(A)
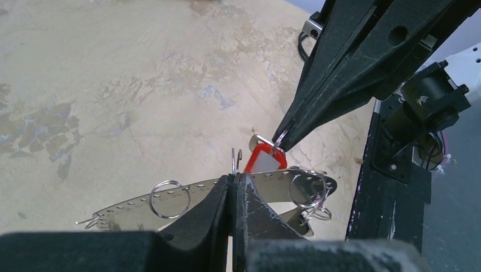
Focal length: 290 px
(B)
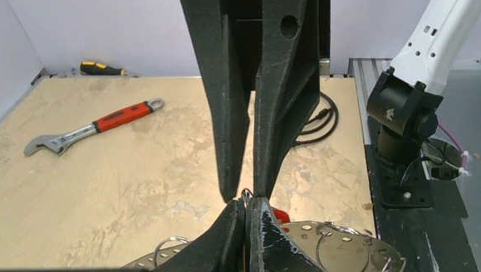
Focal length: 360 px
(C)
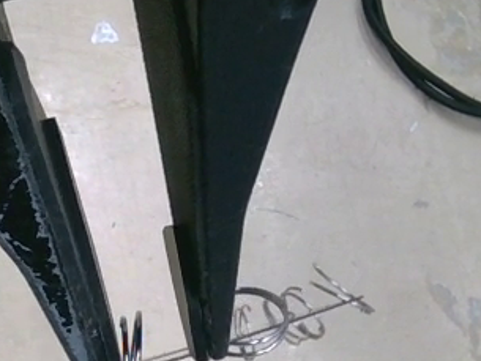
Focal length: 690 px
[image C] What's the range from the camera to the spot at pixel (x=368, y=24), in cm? The spot at pixel (x=368, y=24) is at a depth of 49.9 cm.
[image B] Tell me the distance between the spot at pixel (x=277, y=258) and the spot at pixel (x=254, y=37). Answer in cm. The estimated distance from the spot at pixel (x=254, y=37) to the spot at pixel (x=277, y=258) is 11.2 cm.
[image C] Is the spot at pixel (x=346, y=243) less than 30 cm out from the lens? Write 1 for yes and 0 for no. 0
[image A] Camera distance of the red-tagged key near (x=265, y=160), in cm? The depth of the red-tagged key near (x=265, y=160) is 16.2 cm.
